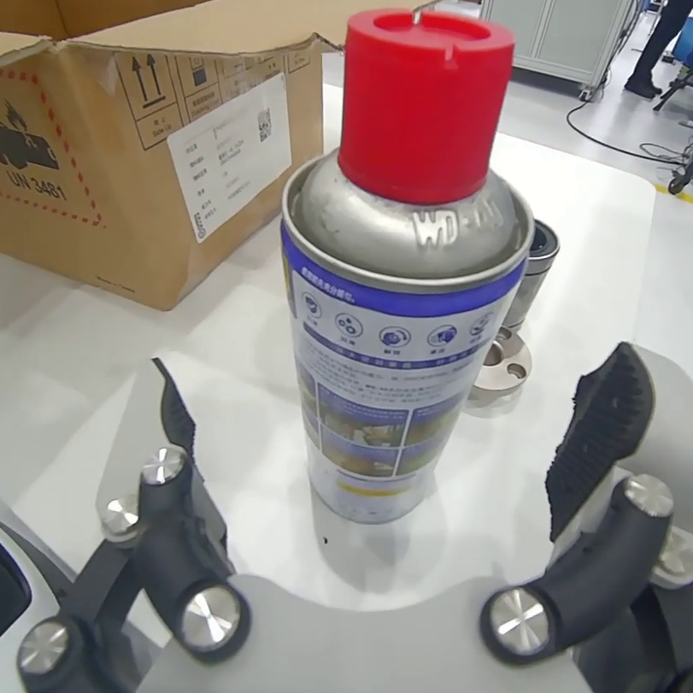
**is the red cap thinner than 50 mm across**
Yes

